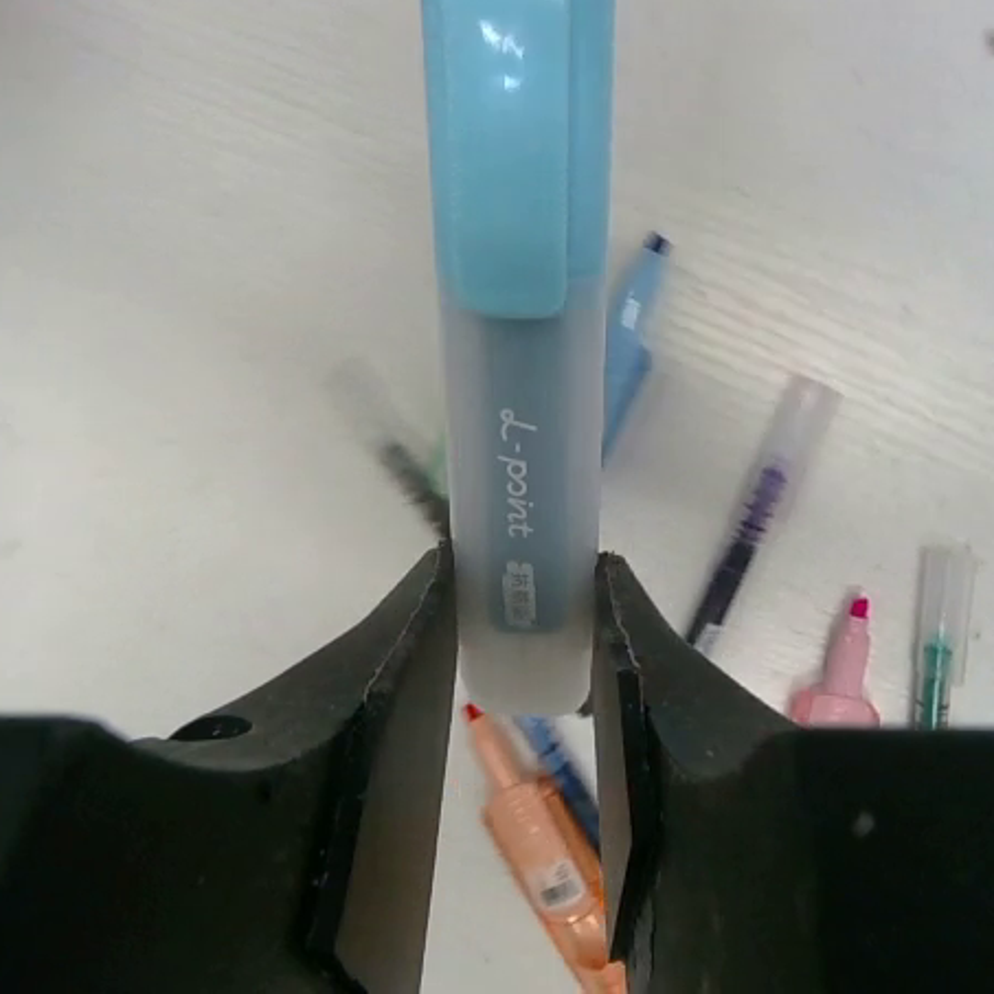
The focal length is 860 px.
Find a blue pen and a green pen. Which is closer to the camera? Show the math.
Blue pen: pixel (516, 12), depth ≈ 10.6 cm
Green pen: pixel (946, 567), depth ≈ 26.9 cm
Depths: 10.6 < 26.9
Answer: blue pen
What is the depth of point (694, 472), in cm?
28.0
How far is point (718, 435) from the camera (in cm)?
27.8
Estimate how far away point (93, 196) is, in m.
0.298
